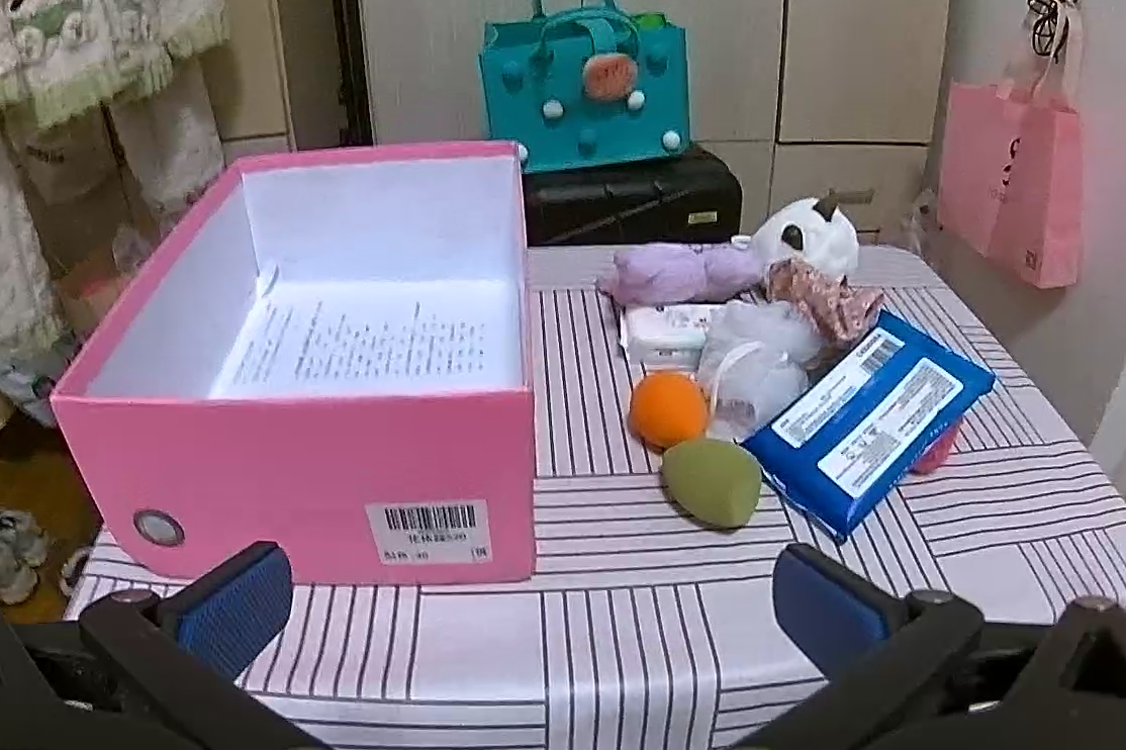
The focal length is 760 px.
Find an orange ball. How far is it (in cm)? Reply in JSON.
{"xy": [669, 409], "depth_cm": 38.5}
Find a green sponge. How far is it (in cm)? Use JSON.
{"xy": [712, 485], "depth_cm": 34.5}
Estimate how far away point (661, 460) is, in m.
0.398
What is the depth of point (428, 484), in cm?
29.2
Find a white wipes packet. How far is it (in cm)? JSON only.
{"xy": [664, 332], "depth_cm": 46.4}
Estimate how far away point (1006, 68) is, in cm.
96.3
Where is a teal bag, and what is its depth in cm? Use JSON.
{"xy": [583, 89], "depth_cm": 100.8}
